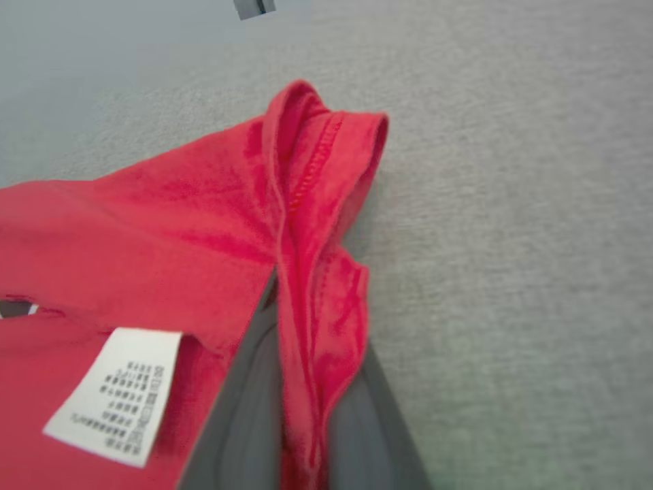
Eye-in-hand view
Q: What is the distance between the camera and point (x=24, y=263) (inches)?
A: Around 4.9 inches.
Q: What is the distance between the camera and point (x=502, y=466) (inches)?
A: Around 3.2 inches.
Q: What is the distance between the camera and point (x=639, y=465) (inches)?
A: Around 3.0 inches.
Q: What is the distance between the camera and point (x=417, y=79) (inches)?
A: Around 6.5 inches.
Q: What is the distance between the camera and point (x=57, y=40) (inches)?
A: Around 21.7 inches.
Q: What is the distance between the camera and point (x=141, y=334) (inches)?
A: Around 4.0 inches.
